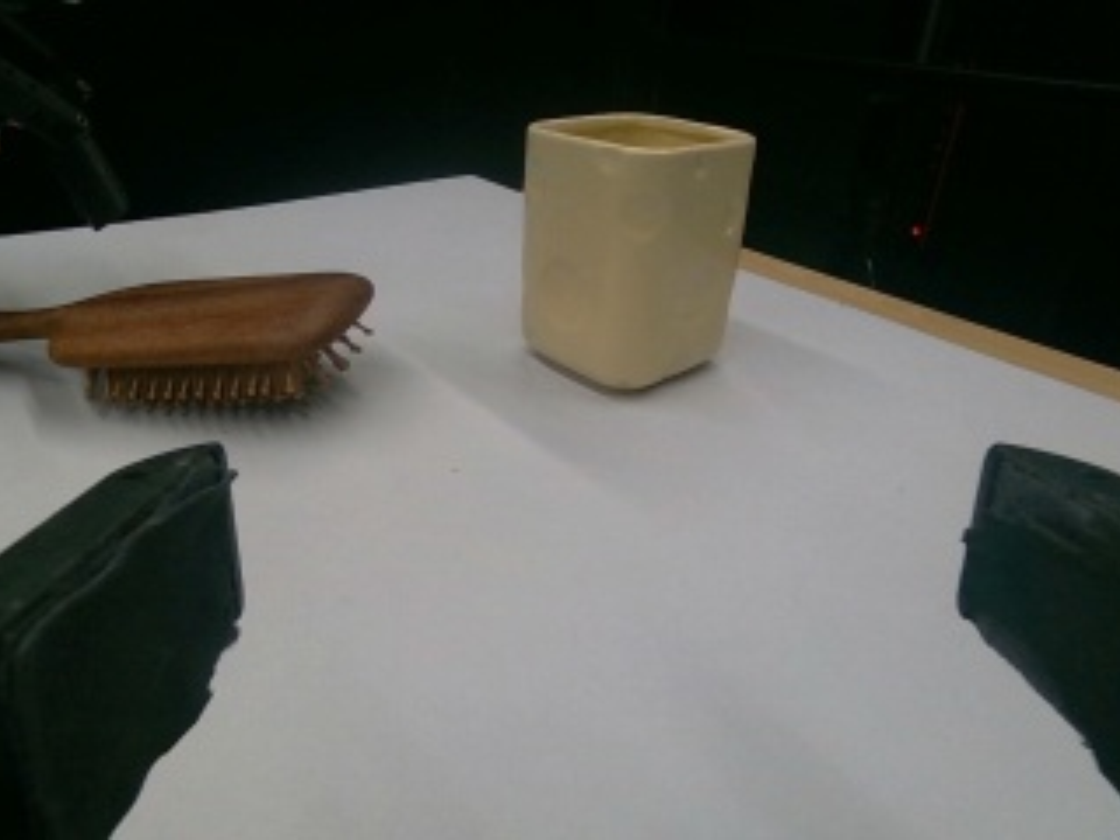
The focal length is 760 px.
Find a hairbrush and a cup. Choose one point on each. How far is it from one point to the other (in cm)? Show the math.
Hairbrush: at (183, 341), depth ≈ 30.7 cm
Cup: at (635, 176), depth ≈ 30.0 cm
Gap across the image ≈ 19.3 cm
Depth gap = 30.7 - 30.0 = 0.7 cm
Total distance = √(gap across the image² + depth gap²) = √(19.3² + 0.7²) = 19.3 cm
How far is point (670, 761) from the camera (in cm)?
19.0
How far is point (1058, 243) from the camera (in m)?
1.428
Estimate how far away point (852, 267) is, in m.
1.788
